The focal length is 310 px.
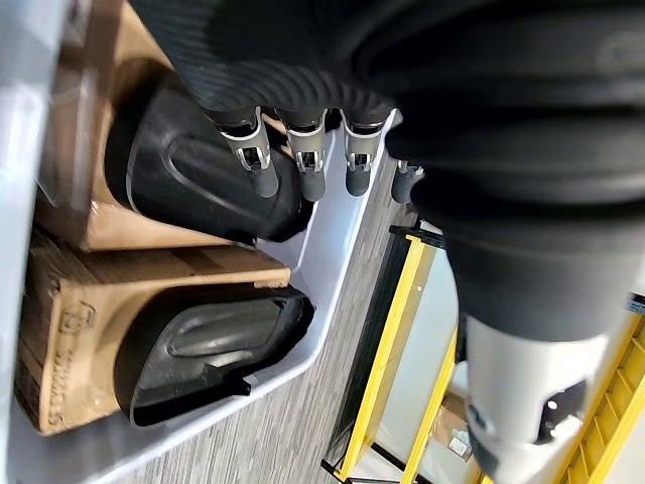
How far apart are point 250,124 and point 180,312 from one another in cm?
26.9

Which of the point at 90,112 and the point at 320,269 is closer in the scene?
the point at 90,112

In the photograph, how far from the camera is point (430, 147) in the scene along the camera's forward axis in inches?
2.34

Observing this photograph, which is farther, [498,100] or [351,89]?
[351,89]

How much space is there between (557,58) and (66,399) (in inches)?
16.39

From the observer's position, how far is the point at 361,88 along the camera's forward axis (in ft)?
0.238

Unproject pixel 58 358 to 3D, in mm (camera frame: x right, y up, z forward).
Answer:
(-247, -90, 288)

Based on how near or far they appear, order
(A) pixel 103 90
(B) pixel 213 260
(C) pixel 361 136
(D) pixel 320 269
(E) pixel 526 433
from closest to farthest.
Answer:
(E) pixel 526 433, (C) pixel 361 136, (A) pixel 103 90, (B) pixel 213 260, (D) pixel 320 269

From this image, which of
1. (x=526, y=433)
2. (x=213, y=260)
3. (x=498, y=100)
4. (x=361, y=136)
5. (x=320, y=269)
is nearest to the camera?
(x=498, y=100)

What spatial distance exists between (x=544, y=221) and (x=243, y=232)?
424 mm

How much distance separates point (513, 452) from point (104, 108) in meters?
0.372

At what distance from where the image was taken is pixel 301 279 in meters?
0.584

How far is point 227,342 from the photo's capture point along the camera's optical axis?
0.407m

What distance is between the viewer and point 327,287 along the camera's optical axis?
1.852 feet

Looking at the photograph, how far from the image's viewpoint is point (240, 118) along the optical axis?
4.42 inches

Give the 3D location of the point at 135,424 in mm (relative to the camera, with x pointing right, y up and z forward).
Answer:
(-196, -165, 319)

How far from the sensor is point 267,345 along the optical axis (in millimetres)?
472

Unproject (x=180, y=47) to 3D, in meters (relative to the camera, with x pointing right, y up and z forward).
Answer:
(-0.034, 0.049, 0.073)

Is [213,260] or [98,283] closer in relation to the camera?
[98,283]

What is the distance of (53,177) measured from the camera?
315 mm

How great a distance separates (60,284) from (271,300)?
228 millimetres

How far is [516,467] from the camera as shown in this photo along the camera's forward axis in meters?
0.075

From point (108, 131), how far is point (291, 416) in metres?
1.277
